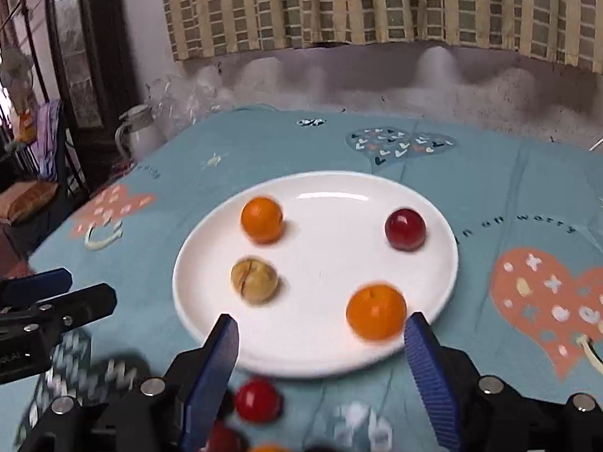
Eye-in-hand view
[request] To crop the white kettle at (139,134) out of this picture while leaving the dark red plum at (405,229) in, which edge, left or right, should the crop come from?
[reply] Left
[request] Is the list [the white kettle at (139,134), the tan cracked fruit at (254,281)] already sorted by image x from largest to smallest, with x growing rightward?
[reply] No
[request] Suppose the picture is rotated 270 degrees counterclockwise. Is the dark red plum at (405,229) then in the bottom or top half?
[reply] Bottom
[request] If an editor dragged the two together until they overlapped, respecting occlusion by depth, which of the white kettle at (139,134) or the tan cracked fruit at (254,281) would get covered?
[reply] The white kettle
